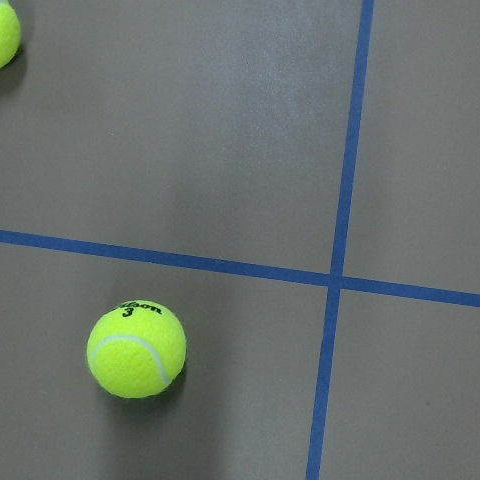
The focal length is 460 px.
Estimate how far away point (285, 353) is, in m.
0.365
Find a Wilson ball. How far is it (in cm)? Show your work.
Position in the image: (137, 349)
Endpoints: (86, 349), (186, 349)
Size in the image = 186 - 86 = 100 px
Real size ~ 6.8 cm
Depth = focal length * real size / size in the image = 460 * 6.8 / 100 = 31.3 cm
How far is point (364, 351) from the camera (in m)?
0.364
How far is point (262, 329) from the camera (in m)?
0.367
